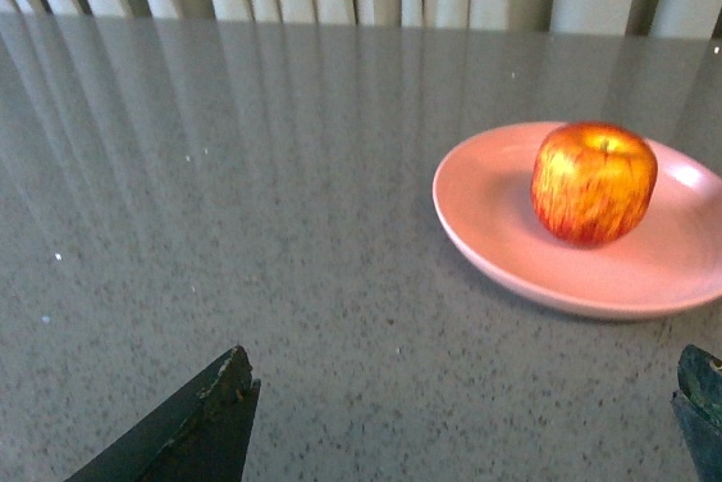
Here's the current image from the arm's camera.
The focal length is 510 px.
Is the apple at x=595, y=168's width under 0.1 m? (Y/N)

Y

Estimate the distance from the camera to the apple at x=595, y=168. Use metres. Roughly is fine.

0.28

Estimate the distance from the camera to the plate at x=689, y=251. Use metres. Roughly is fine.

0.31

